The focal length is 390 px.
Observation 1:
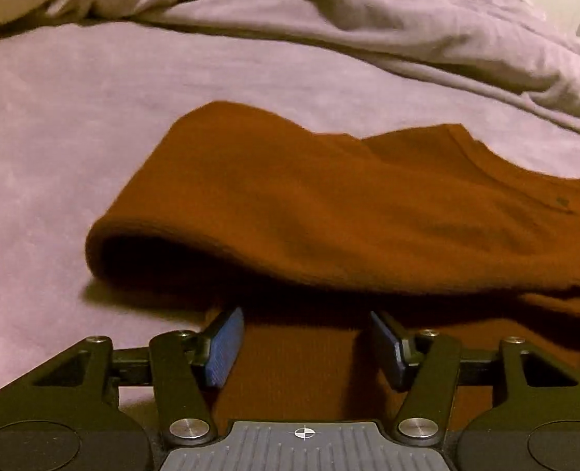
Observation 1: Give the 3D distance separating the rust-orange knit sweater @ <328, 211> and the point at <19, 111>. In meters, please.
0.30 metres
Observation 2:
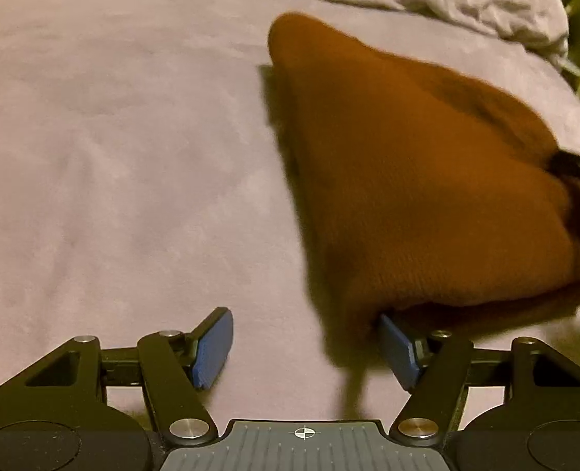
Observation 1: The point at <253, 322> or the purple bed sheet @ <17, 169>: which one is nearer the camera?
the point at <253, 322>
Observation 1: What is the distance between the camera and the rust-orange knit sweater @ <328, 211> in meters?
0.17 metres
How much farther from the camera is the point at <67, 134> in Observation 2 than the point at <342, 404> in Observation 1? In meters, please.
0.09 metres
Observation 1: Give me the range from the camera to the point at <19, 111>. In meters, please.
0.28 metres
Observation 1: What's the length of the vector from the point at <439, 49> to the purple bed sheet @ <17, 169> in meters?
0.52 metres
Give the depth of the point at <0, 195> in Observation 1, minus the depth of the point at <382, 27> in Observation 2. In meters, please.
-0.24 metres
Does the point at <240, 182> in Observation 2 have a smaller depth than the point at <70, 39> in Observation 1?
yes
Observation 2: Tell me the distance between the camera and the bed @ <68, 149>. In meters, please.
0.21 metres
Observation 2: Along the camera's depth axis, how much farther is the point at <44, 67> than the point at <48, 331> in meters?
0.10 metres
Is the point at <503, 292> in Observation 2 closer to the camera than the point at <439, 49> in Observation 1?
yes
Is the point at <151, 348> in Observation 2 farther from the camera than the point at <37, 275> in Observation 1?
no
